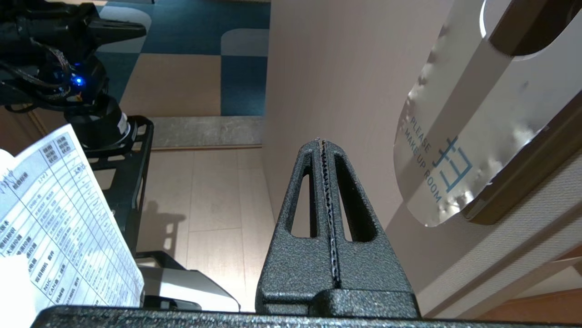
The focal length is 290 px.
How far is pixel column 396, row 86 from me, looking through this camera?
0.290 m
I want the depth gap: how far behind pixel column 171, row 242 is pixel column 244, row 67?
0.948 m
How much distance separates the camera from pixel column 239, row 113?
1.670 m
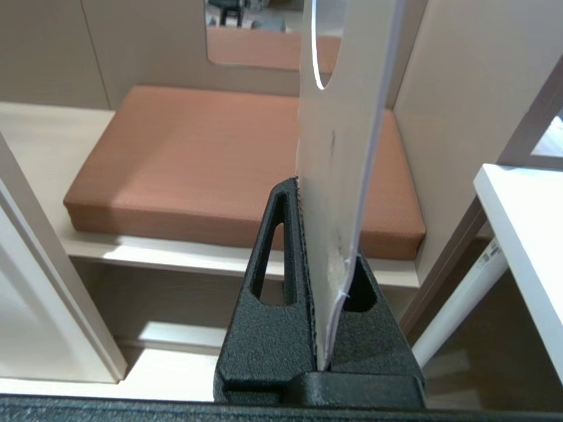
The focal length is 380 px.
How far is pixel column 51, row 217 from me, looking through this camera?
0.769 m
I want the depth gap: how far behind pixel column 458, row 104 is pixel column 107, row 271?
0.442 m
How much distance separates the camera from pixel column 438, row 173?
0.695 m
